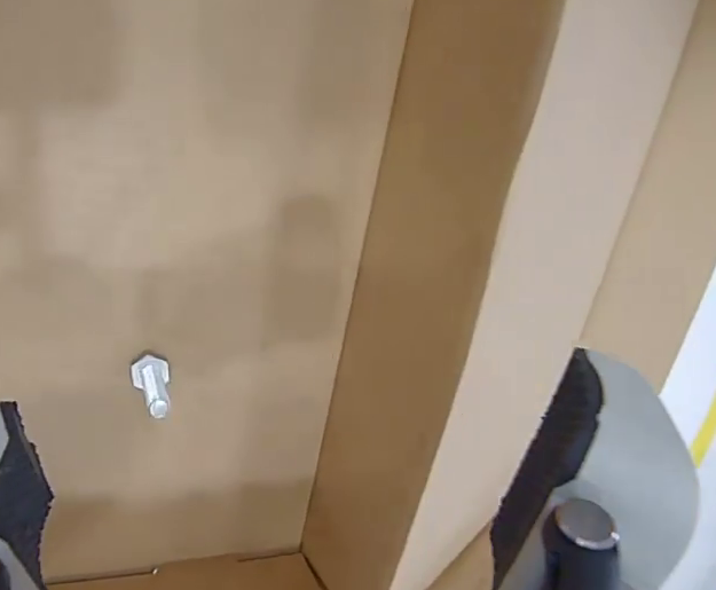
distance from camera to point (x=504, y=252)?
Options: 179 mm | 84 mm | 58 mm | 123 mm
179 mm
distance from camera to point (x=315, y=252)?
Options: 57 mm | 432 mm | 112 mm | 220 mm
220 mm
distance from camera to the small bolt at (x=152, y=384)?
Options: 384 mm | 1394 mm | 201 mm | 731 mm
201 mm
